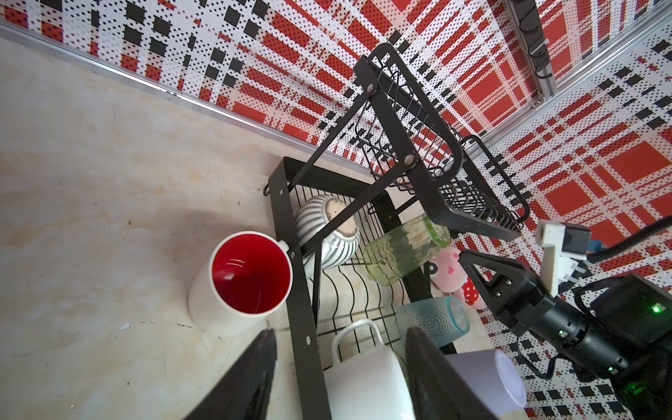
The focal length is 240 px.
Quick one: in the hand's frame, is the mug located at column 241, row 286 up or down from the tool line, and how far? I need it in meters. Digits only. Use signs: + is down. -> 0.124
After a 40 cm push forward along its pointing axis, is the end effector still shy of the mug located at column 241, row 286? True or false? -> false
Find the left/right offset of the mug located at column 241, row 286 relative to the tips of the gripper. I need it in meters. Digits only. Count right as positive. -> -0.121
